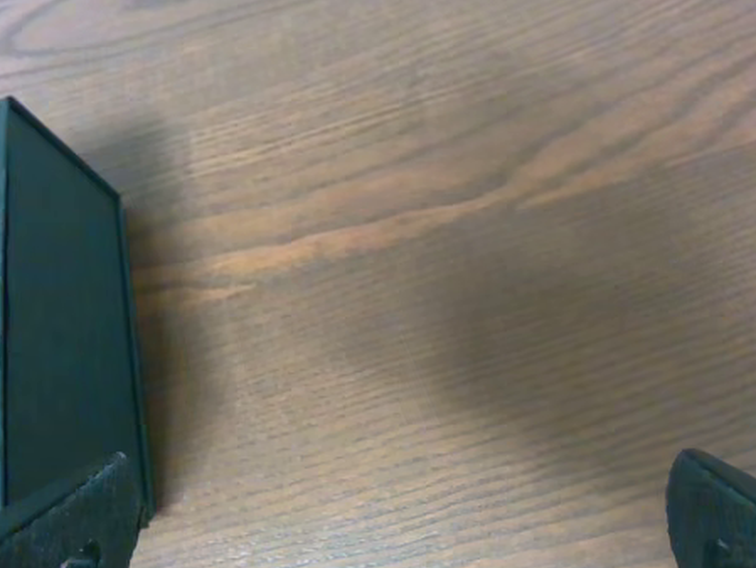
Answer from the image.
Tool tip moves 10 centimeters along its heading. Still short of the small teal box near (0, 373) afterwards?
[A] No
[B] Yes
[A]
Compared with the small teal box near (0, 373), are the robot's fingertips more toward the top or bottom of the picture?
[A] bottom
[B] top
[A]
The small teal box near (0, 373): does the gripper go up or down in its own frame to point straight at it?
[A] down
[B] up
[A]
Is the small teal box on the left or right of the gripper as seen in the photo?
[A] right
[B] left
[B]
